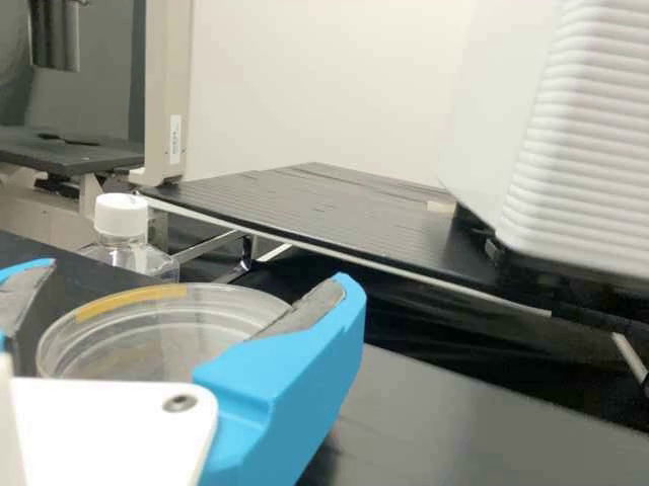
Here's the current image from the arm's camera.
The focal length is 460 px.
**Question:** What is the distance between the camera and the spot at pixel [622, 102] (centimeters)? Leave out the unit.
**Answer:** 25.9

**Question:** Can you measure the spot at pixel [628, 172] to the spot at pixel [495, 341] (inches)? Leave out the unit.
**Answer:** 16.0

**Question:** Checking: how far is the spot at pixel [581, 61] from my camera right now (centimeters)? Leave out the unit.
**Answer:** 25.7

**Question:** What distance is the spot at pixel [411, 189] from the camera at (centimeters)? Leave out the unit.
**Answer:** 78.9

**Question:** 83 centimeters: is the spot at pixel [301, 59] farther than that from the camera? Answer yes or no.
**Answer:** Yes.

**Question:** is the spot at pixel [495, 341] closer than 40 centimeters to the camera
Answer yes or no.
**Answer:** No.

